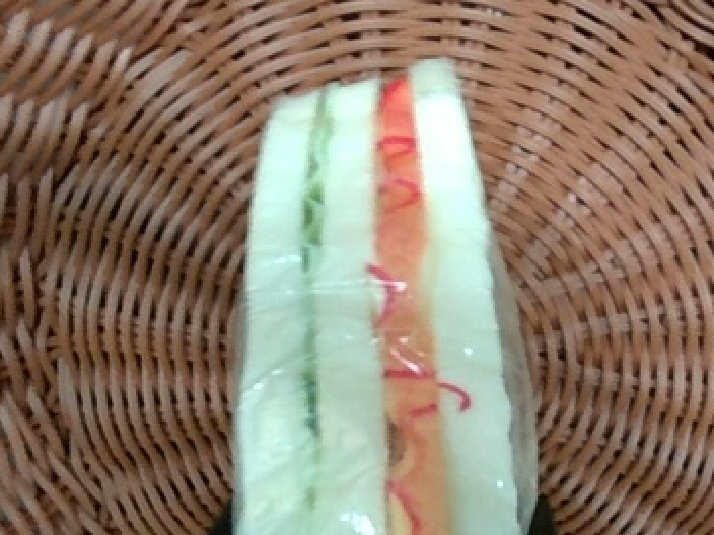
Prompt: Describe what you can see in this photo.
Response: A wrapped sandwich with white bread is shown cut side up, with a thin green layer and a thicker orange layer that has red strips in it. Behind it is a brown woven wicker surface that looks like a basket. The clear wrapping reflects some light.

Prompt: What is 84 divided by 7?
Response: 84 divided by 7 is 12.

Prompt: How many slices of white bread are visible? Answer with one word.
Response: Three

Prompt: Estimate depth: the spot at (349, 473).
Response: roughly 13.7 centimetres

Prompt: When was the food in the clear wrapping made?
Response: Can't tell from the photo.

